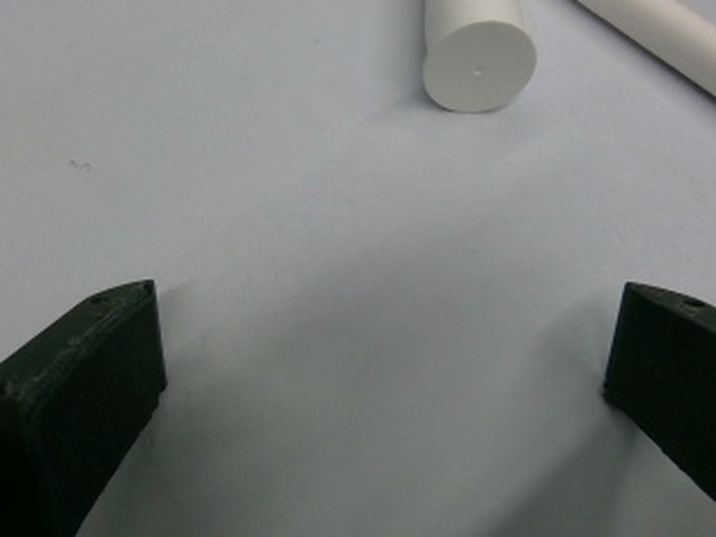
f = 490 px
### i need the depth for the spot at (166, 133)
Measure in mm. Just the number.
126

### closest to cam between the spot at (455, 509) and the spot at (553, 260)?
spot at (455, 509)

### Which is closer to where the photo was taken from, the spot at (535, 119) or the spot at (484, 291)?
spot at (484, 291)

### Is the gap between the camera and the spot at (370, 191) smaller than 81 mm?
No

